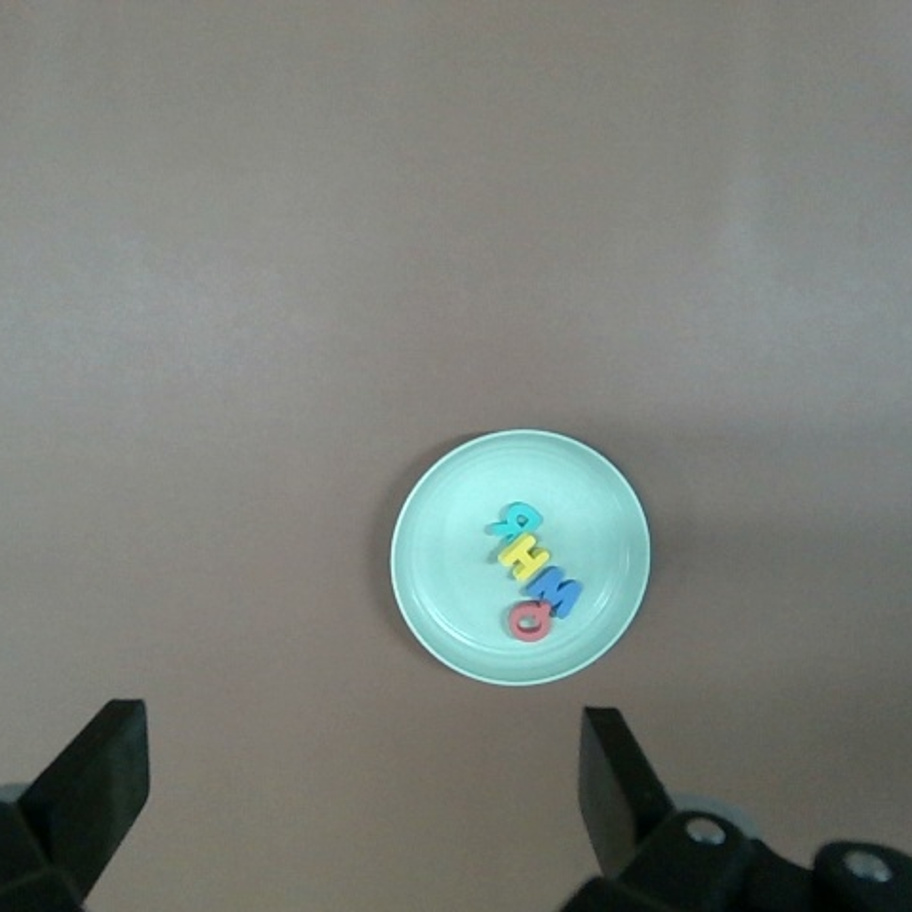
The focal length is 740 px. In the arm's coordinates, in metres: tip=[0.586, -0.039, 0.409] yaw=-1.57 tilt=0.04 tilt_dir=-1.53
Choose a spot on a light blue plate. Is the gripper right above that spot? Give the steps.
Light blue plate: pixel (455, 593)
Where the gripper would land: (381, 498)
Gap right in the image ≈ 0.057 m
Gap up in the image ≈ -0.077 m
Image right, in the arm's axes = (cos(yaw), sin(yaw)) = (cos(-1.57), sin(-1.57)) = (0.001, -1.000)
Image up, in the arm's axes = (-sin(yaw), cos(yaw)) = (1.000, 0.001)
Move = gap right × image right + gap up × image up = 0.057 × (0.001, -1.000) + (-0.077) × (1.000, 0.001) = (-0.077, -0.057) m
Target = tip + move = (0.586, -0.039) + (-0.077, -0.057) = (0.509, -0.096) m
Length of the move = √((-0.077)² + (-0.057)²) = 0.096 m
Lined up (within 0.02 m)? 0.096 ≥ 0.02, so no
